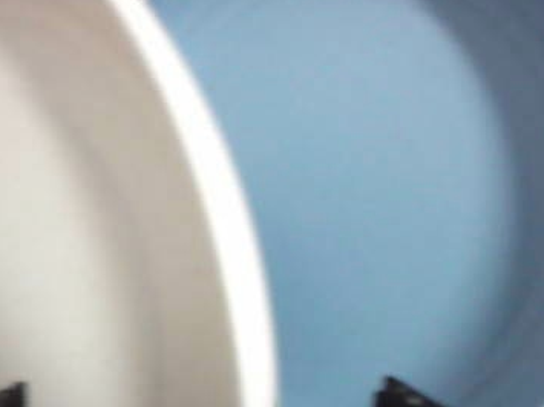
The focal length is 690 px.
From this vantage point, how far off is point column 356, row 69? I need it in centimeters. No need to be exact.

I'd say 26 cm.

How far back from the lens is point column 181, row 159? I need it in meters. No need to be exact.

I'd estimate 0.12 m.

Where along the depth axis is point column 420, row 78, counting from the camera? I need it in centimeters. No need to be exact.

Estimated at 25 cm.

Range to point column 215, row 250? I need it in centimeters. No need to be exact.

It's roughly 11 cm from the lens.

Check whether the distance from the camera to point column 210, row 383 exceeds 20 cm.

No

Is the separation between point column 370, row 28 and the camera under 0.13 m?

No

